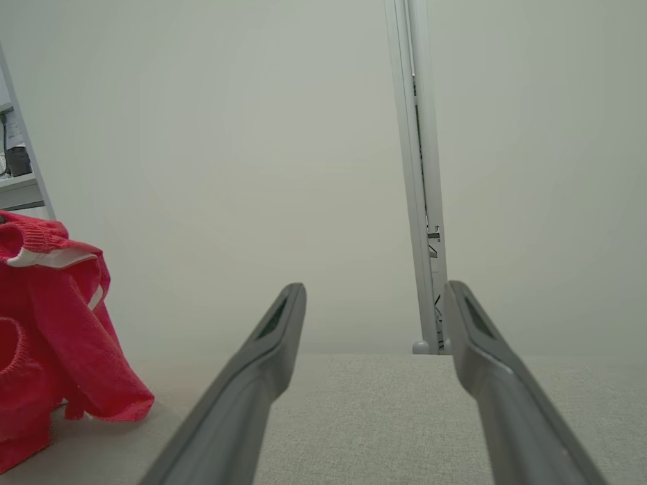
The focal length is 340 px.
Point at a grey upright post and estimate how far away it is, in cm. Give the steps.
Position in the image: (412, 158)
Opposite edges: (403, 170), (439, 168)
Span in the image = sqrt((439 - 403)**2 + (170 - 168)**2) = 36 px
True span ~ 7.3 cm
Depth = focal length * true span / span in the image = 340 * 7.3 / 36 = 68.9 cm
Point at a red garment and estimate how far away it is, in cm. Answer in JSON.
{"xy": [30, 311], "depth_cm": 33.6}
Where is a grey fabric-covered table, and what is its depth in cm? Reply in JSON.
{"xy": [377, 415], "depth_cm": 36.6}
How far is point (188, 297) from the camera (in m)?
0.89
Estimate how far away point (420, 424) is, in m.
0.35
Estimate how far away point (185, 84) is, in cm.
72.2
